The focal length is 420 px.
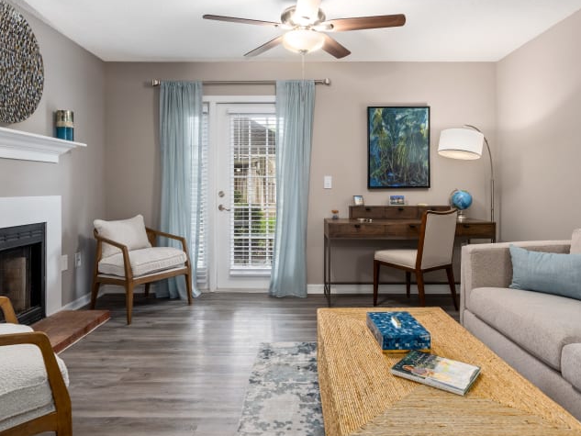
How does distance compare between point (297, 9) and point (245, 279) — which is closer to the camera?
point (297, 9)

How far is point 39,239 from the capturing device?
3.23 m

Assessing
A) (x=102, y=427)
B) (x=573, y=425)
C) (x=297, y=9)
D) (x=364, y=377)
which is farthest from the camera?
(x=297, y=9)

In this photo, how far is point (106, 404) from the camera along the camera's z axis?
6.82ft

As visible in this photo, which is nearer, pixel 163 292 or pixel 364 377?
pixel 364 377

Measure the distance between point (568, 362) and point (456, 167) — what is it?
2850mm

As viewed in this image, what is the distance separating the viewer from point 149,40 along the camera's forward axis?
3675mm

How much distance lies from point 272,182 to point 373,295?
1555mm

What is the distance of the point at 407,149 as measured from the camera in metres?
4.33

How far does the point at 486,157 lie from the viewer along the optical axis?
438 cm

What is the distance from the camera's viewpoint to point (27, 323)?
313 centimetres

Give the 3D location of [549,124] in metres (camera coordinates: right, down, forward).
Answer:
(2.14, -0.78, 3.50)

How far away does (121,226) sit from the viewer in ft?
12.3

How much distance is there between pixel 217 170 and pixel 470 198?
2572 millimetres

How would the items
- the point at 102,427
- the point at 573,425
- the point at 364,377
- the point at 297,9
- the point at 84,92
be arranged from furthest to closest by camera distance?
the point at 84,92 → the point at 297,9 → the point at 102,427 → the point at 364,377 → the point at 573,425

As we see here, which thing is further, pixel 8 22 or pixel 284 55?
pixel 284 55

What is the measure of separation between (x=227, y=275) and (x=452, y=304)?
2.25 m

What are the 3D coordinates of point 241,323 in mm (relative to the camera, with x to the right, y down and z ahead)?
(-395, 849, 3382)

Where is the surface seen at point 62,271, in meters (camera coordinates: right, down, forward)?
(-2.00, 0.47, 3.62)

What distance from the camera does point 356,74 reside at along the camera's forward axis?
4.32 m

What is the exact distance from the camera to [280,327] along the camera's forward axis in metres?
3.29

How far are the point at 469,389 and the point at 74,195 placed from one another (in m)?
3.57

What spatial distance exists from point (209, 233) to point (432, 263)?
2218 mm
